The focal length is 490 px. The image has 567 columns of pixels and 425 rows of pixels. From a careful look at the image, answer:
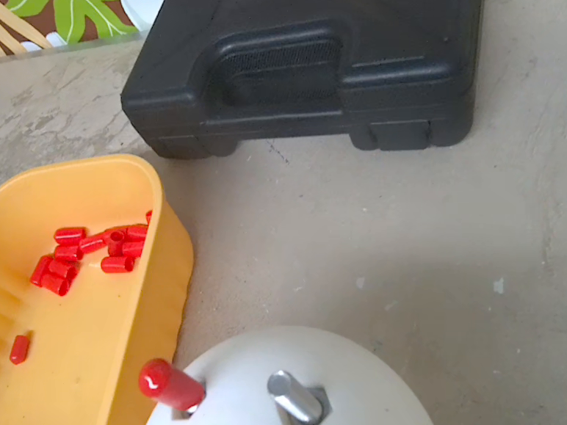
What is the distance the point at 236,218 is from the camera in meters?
0.340

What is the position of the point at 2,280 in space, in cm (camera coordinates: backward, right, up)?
(-34.6, -20.5, -4.7)

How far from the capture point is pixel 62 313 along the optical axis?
1.132 feet

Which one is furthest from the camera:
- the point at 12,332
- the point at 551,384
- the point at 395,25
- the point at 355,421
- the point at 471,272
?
the point at 12,332

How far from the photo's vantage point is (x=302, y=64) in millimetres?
322

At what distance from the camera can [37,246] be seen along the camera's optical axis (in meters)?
0.367

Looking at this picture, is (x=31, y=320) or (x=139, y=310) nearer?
(x=139, y=310)

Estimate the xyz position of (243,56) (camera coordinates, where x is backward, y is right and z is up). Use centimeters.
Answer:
(-33.3, -2.7, 9.4)

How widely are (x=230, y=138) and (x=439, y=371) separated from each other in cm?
19.4

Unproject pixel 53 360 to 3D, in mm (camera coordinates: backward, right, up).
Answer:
(-326, -160, -96)

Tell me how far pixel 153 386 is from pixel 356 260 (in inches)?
6.84

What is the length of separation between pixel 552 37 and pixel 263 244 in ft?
0.721

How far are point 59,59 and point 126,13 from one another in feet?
0.288

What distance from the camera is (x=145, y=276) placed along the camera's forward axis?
10.01 inches

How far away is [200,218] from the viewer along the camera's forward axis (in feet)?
1.151

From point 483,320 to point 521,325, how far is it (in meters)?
0.017

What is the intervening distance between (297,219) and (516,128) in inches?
5.47

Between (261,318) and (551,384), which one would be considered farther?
(261,318)

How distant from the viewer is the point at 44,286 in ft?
1.173

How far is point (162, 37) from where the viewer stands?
1.204ft

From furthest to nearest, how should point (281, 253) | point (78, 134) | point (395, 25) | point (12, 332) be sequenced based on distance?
point (78, 134) → point (12, 332) → point (281, 253) → point (395, 25)

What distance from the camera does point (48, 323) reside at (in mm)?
345

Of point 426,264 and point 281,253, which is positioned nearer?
point 426,264
